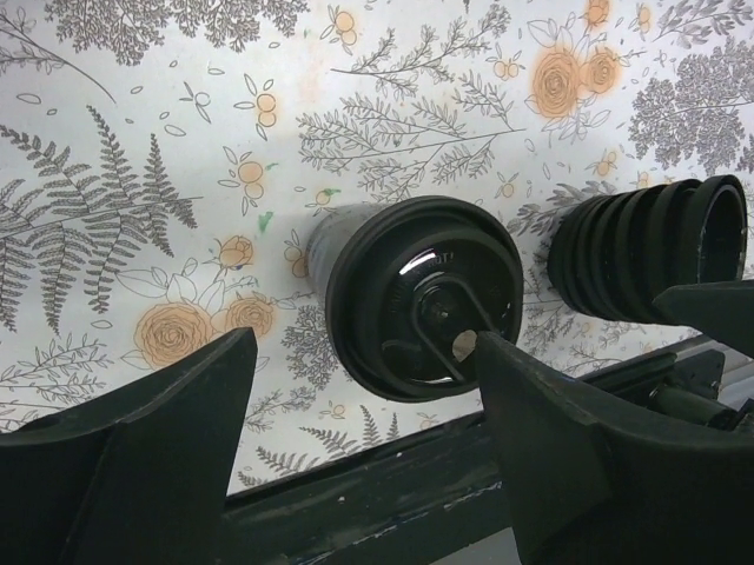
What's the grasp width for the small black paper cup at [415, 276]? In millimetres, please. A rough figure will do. ~83 mm
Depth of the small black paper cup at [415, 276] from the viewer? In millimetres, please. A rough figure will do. ~174 mm
